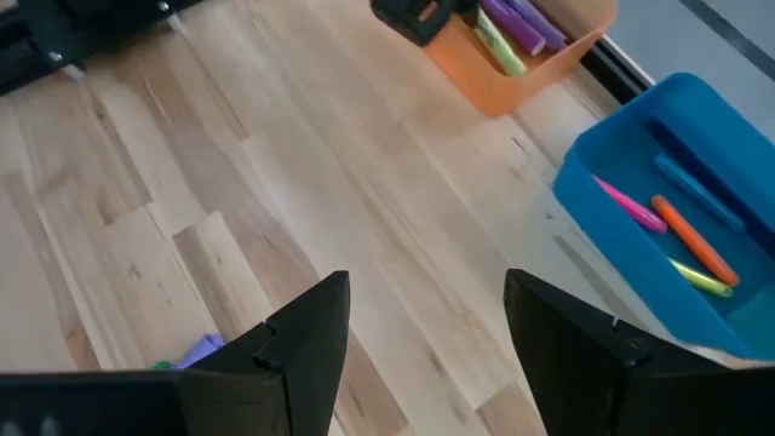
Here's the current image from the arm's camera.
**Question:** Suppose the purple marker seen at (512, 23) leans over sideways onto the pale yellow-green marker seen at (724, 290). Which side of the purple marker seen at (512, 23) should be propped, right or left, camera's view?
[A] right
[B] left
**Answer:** A

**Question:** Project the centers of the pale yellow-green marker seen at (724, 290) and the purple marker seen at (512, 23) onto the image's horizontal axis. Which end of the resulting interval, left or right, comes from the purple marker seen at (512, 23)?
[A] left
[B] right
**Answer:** A

